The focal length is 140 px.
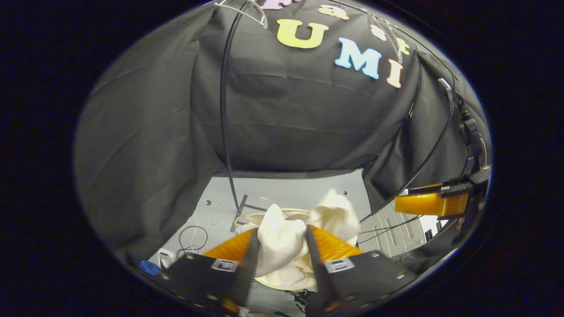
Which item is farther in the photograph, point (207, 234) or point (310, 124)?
point (310, 124)

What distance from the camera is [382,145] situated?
1137 millimetres

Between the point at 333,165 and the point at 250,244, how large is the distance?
1288 mm

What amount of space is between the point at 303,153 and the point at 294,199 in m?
0.43

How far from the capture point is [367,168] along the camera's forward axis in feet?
4.68

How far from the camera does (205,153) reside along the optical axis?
3.209 ft

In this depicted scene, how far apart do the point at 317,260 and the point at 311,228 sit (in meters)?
0.06

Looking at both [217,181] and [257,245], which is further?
[217,181]

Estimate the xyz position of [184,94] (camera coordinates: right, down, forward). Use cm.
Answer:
(-56.6, -44.3, 58.3)

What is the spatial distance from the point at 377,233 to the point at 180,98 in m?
1.42

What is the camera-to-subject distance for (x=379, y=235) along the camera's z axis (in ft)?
1.78

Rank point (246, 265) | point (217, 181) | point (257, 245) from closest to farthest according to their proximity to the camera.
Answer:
point (246, 265) → point (257, 245) → point (217, 181)

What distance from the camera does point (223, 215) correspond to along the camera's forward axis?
848mm

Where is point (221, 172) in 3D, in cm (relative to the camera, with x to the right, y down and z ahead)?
(-53.0, 10.9, 115.4)

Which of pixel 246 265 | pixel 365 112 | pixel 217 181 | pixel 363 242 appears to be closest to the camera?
pixel 246 265

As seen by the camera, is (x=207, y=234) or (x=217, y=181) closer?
(x=207, y=234)

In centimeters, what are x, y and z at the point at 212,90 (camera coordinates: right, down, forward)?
(-43.9, -51.0, 70.5)

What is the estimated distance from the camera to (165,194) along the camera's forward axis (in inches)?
21.61

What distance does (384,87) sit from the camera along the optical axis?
0.72 meters

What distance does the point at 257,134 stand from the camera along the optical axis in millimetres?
975

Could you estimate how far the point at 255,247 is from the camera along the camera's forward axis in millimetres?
96

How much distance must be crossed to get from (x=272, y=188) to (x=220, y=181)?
434 mm

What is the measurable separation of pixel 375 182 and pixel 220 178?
61.27 inches
